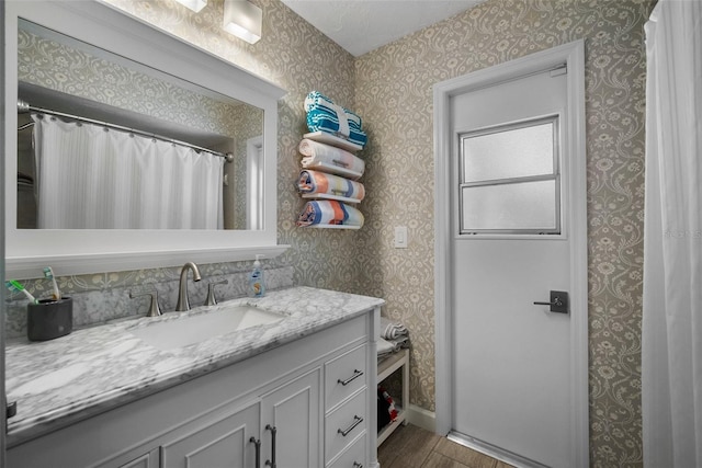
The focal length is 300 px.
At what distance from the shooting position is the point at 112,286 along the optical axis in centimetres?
113

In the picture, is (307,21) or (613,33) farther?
(307,21)

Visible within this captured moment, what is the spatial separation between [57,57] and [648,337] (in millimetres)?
2140

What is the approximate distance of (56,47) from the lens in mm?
1019

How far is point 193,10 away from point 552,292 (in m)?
2.17

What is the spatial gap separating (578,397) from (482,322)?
54 centimetres

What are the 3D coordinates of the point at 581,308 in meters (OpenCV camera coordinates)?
(1.11, 0.36, 1.47)

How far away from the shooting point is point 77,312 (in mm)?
1026

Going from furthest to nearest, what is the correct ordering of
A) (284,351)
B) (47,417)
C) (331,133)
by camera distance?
(331,133), (284,351), (47,417)

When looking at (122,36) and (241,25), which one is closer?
(122,36)

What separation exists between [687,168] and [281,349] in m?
1.28

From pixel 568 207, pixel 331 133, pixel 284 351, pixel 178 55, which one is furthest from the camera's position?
pixel 331 133

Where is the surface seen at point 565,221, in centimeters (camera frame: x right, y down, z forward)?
(109, -6, 155)

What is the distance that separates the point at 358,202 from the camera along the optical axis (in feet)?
6.64

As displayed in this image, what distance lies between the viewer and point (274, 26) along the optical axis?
1.73 meters

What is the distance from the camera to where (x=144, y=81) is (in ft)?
3.95

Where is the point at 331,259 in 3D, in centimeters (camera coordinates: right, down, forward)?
(-13, 17, 208)

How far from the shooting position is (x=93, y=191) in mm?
1088

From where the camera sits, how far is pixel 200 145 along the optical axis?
1379 mm

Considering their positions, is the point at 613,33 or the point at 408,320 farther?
the point at 408,320

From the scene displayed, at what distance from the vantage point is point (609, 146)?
141cm

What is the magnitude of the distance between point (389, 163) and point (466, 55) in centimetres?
77

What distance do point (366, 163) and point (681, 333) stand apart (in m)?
1.77
